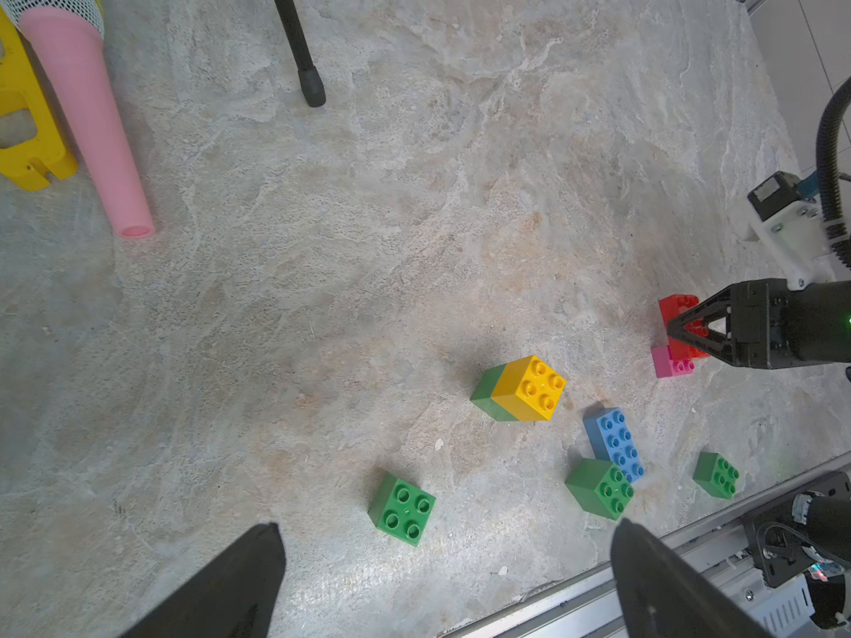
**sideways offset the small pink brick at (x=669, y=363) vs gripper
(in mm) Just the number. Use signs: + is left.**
-234

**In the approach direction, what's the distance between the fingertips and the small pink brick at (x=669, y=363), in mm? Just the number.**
258

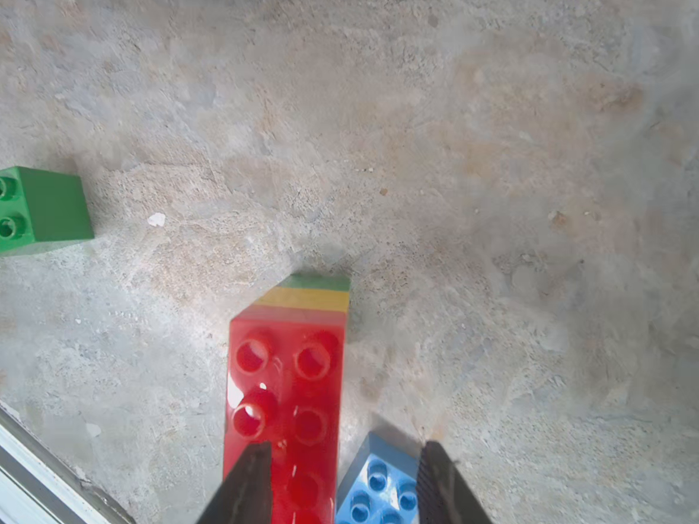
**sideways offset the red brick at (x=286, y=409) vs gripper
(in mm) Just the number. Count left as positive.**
18

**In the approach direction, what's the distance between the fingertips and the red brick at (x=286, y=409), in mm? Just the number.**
21

